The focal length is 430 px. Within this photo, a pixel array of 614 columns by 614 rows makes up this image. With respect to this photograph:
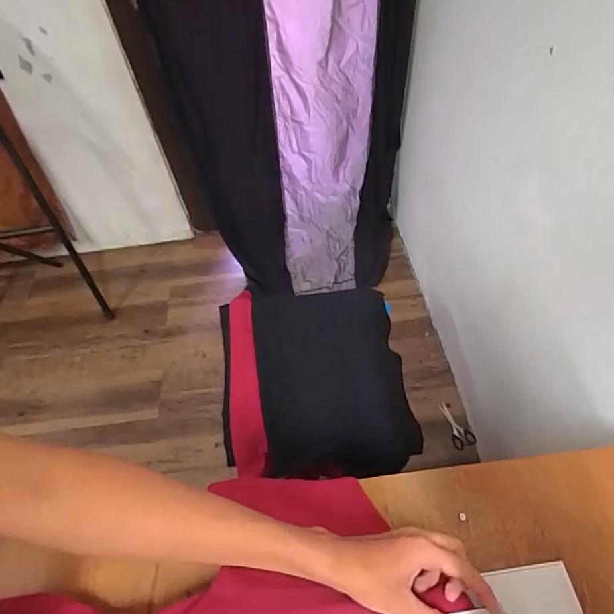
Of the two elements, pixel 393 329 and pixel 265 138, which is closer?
pixel 265 138

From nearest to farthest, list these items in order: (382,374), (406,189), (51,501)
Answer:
(51,501), (382,374), (406,189)

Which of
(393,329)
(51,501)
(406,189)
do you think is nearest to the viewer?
(51,501)

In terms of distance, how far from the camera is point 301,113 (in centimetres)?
149.9

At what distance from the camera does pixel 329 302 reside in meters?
1.001

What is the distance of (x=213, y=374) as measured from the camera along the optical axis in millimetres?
1508

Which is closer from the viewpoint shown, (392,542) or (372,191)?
(392,542)

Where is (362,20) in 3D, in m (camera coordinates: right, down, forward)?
(0.175, -0.907, 1.355)

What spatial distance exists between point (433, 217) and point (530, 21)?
0.763 metres

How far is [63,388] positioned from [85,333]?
216 mm

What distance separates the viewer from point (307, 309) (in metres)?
1.006

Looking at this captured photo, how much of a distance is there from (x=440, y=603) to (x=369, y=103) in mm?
1508

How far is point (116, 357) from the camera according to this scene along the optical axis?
1607mm

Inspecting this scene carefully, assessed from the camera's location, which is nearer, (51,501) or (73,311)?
(51,501)

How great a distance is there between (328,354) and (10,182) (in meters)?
1.208

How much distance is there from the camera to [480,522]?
523 mm

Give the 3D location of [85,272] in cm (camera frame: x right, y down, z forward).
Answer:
(-82.7, -13.0, 159.7)

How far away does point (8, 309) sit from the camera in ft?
5.834

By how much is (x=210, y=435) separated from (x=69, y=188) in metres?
1.076

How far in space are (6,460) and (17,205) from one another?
4.791ft

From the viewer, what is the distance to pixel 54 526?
1.057 feet

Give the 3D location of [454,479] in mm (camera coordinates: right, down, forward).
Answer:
(189, 221, 550)

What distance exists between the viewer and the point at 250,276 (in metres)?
1.814
